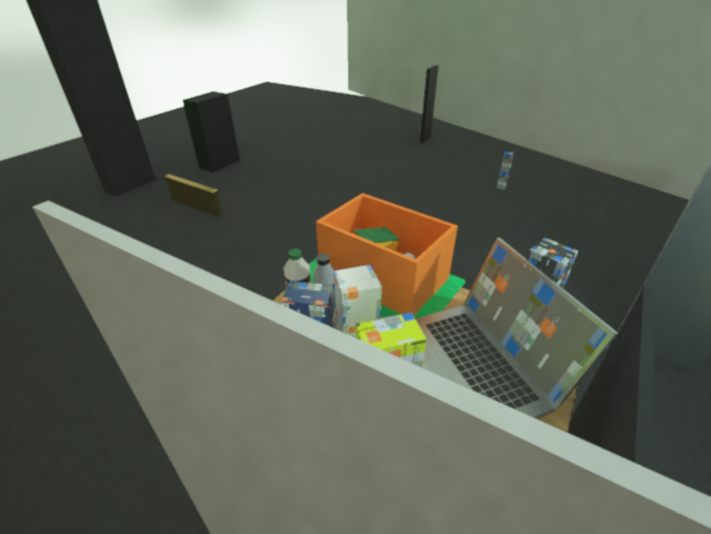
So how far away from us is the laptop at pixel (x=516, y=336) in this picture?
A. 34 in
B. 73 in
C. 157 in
A
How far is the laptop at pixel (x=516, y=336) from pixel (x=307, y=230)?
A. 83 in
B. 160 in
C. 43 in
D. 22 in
A
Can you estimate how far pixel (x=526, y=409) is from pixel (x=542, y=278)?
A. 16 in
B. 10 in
B
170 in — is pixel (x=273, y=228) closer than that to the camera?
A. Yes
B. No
A
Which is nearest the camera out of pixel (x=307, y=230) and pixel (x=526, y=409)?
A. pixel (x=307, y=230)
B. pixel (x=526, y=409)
B
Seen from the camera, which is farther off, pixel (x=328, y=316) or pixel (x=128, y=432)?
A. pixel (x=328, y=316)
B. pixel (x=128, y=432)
B
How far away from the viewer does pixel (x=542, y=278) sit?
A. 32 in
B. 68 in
A
